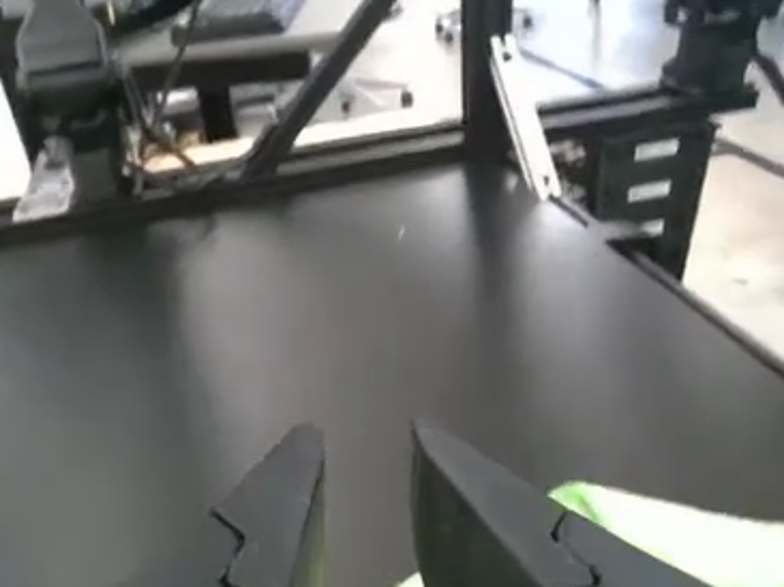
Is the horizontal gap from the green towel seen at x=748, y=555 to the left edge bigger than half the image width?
yes
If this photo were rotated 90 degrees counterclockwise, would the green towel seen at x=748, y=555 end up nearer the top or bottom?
top
